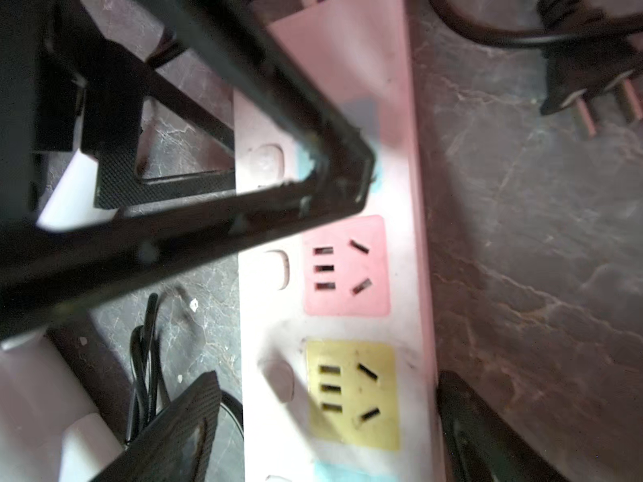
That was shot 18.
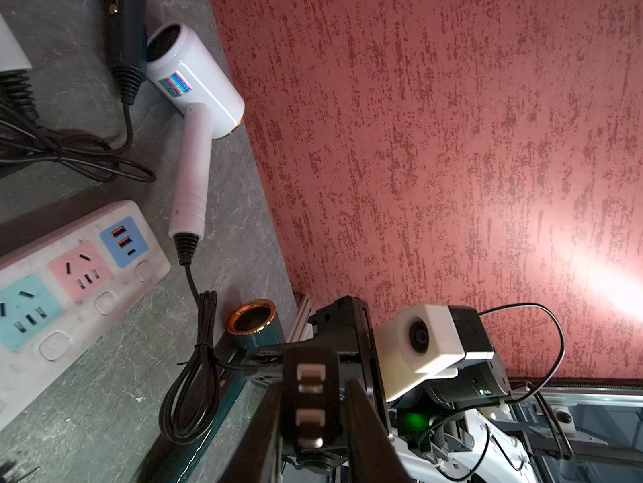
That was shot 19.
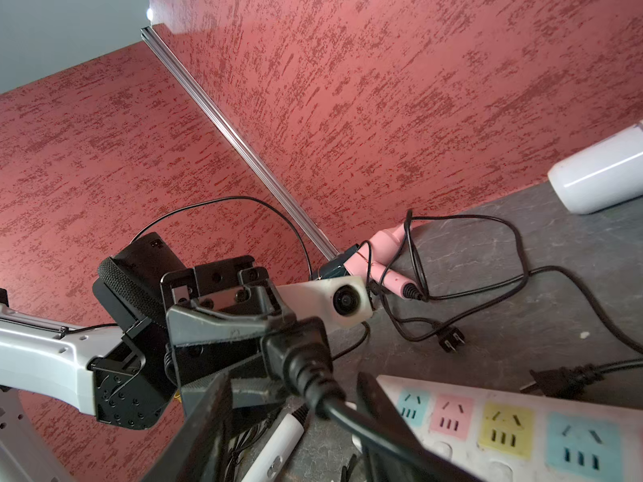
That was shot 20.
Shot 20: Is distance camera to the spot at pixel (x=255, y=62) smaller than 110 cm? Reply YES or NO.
YES
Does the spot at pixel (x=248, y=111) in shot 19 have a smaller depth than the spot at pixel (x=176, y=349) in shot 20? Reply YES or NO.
NO
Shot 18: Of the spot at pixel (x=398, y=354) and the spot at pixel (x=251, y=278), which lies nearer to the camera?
the spot at pixel (x=398, y=354)
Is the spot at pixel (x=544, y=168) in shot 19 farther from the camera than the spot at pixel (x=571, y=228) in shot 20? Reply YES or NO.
YES
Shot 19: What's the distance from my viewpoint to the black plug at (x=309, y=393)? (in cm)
9.0 cm
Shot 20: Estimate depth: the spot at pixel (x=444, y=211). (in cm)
64.1 cm
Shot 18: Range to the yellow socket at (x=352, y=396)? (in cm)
9.8 cm
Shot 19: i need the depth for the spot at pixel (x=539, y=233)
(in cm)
55.4 cm
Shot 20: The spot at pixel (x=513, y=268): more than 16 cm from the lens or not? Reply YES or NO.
YES
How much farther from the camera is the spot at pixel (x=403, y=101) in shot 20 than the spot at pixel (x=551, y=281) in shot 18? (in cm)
42.8 cm
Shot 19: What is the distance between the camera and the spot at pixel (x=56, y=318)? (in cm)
18.7 cm
